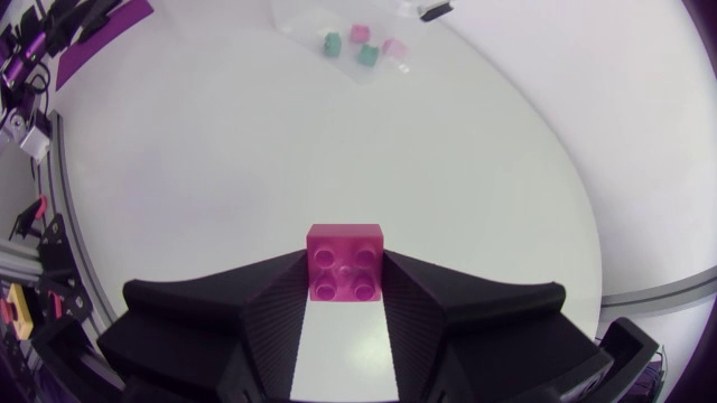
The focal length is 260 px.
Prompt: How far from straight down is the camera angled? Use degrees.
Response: 22 deg

